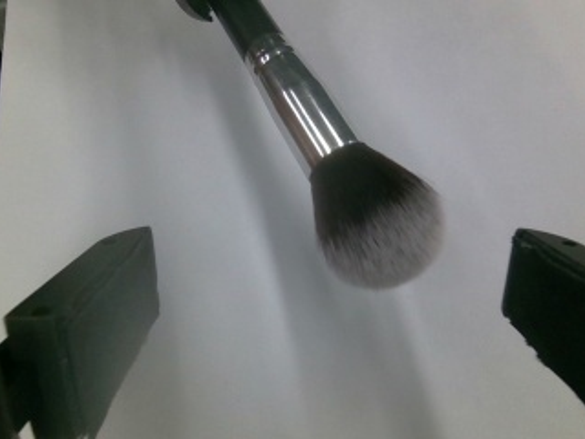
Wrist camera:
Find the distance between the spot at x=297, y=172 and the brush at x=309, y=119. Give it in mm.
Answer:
around 67mm
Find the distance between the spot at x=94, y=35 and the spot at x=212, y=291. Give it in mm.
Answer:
around 156mm
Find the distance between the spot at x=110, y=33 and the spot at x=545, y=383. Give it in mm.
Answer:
around 261mm
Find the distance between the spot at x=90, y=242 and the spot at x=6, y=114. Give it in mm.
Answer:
around 87mm
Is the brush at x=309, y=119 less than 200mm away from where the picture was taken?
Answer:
yep
